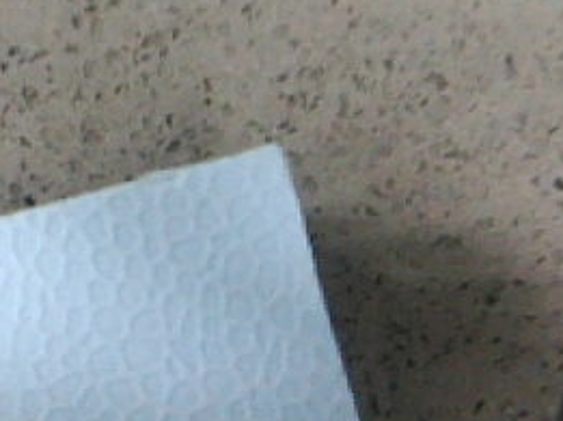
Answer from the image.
1. How far into the scene is the surface at <356, 229>, counting from the camera in cm?
20.2 cm.
2. Estimate how far from the lens the surface at <542, 195> is. Measure in cm.
21.0 cm.
3. How far away does the surface at <24, 85> sit from the point where this was shot in cm?
19.2 cm.
4. Between the surface at <413, 225> and the surface at <410, 342>, what's the distance in cm?
2.2 cm.
